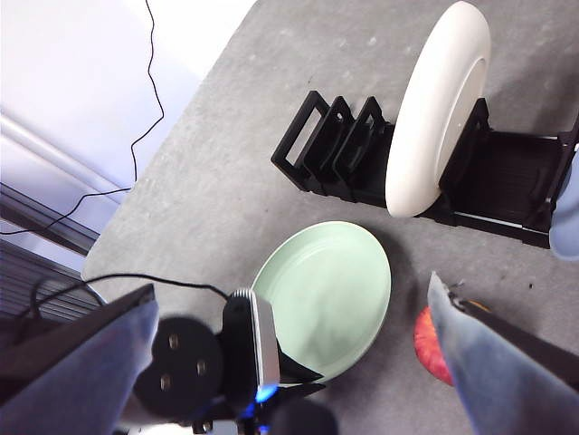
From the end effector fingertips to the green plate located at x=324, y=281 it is 363 mm.
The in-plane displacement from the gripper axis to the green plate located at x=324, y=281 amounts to 34 mm right and 179 mm down.
